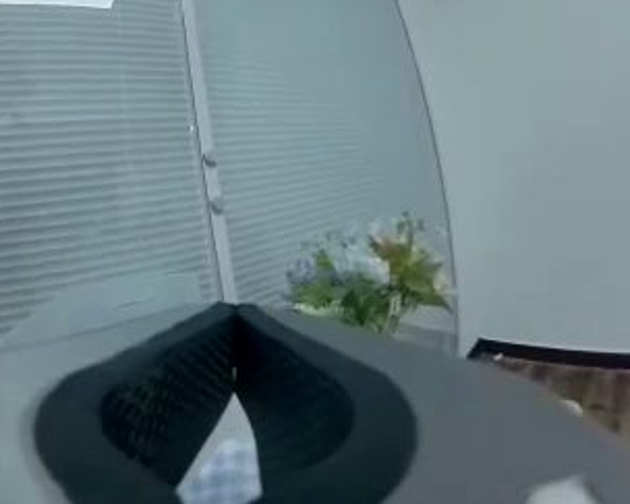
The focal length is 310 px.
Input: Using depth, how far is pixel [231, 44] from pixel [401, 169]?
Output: 79.6 centimeters.
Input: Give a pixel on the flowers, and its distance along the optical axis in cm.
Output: [369, 268], 42.2 centimeters
